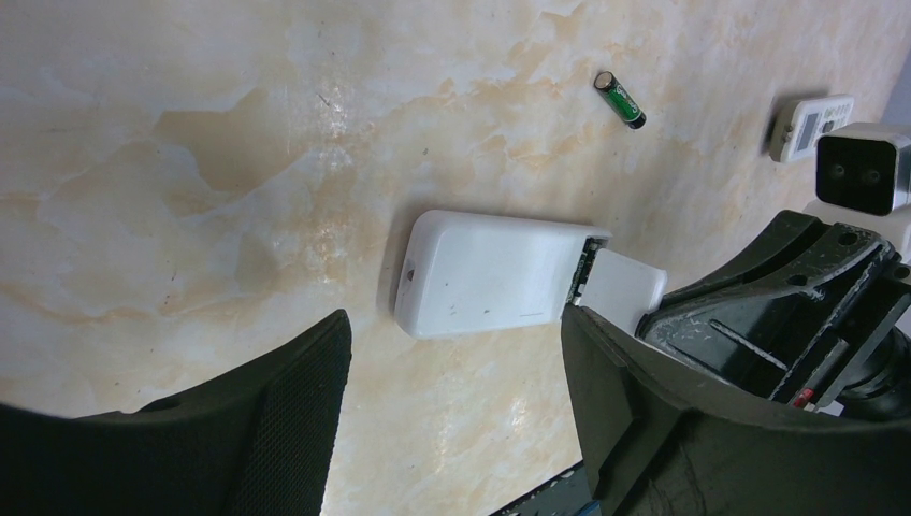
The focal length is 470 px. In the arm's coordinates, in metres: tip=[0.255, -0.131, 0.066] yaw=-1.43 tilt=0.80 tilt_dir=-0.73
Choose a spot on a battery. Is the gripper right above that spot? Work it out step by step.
Battery: at (608, 86)
Going straight down, the gripper lands at: (380, 266)
Error right in the picture ≈ 0.124 m
Error up in the picture ≈ 0.067 m
Picture right, in the arm's axes = (cos(yaw), sin(yaw)) = (cos(-1.43), sin(-1.43)) = (0.140, -0.990)
Picture up, in the arm's axes = (-sin(yaw), cos(yaw)) = (0.990, 0.140)
Move = error right × picture right + error up × picture up = 0.124 × (0.140, -0.990) + 0.067 × (0.990, 0.140) = (0.084, -0.113) m
New position = tip + move = (0.255, -0.131) + (0.084, -0.113) = (0.339, -0.244) m
Length of the move = √(0.084² + (-0.113)²) = 0.141 m
Lined up (within 0.02 m)? 0.141 ≥ 0.02, so no
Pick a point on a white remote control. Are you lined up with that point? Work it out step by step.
White remote control: at (811, 117)
Going straight down, the gripper lands at: (380, 266)
Error right in the picture ≈ 0.386 m
Error up in the picture ≈ 0.040 m
Picture right, in the arm's axes = (cos(yaw), sin(yaw)) = (cos(-1.43), sin(-1.43)) = (0.140, -0.990)
Picture up, in the arm's axes = (-sin(yaw), cos(yaw)) = (0.990, 0.140)
Move = error right × picture right + error up × picture up = 0.386 × (0.140, -0.990) + 0.040 × (0.990, 0.140) = (0.094, -0.377) m
New position = tip + move = (0.255, -0.131) + (0.094, -0.377) = (0.349, -0.508) m
Length of the move = √(0.094² + (-0.377)²) = 0.389 m
Lined up (within 0.02 m)? 0.389 ≥ 0.02, so no
